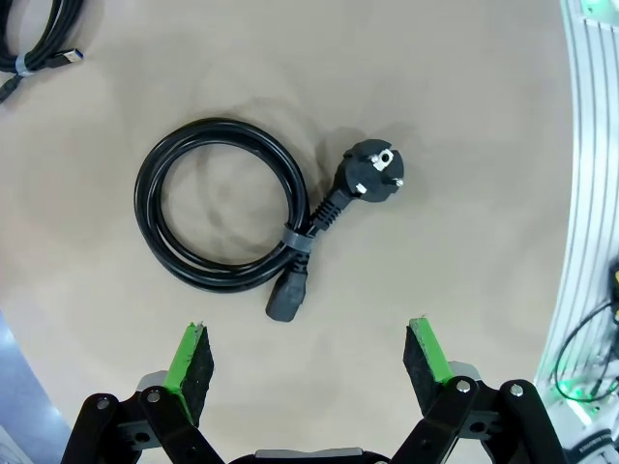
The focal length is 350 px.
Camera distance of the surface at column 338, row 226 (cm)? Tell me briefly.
It's about 24.8 centimetres away.
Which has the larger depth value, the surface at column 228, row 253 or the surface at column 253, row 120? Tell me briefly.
The surface at column 228, row 253, by depth.
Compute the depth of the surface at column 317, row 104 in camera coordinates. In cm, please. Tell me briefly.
It's about 21.9 centimetres away.
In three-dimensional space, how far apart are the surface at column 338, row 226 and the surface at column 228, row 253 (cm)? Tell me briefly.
approx 8.4 centimetres
